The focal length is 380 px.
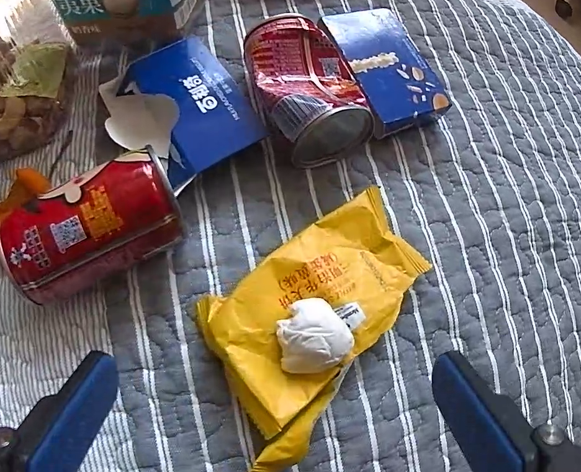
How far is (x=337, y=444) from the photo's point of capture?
17.5 centimetres

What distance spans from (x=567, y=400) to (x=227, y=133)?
0.282 m

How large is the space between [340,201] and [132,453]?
181 millimetres

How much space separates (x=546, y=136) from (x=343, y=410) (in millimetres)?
270

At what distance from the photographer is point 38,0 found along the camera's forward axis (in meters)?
0.227

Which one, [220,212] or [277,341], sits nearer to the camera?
[277,341]

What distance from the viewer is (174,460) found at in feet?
0.532

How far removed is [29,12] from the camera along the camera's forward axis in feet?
0.719

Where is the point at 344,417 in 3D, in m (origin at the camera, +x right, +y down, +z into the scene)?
(0.028, 0.092, 0.179)

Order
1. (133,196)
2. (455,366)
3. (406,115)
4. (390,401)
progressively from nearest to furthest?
(455,366) < (133,196) < (390,401) < (406,115)

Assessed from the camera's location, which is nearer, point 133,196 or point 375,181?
point 133,196

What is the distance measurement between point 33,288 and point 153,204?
6.8 centimetres

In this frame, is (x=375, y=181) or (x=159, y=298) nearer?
(x=159, y=298)

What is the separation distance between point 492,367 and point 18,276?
25.6cm

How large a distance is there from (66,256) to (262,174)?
116mm

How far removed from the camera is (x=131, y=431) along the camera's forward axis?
6.46 inches

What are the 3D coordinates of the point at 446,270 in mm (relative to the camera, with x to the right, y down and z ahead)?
(93, 20, 214)

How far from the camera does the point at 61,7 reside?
0.183 m

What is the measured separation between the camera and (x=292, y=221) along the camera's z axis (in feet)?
0.692

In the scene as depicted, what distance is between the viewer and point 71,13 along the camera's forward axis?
189mm

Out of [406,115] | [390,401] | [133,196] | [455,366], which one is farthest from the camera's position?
[406,115]

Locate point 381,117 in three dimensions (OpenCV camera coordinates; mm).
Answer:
(54, -70, 215)

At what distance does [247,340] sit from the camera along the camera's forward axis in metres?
0.168
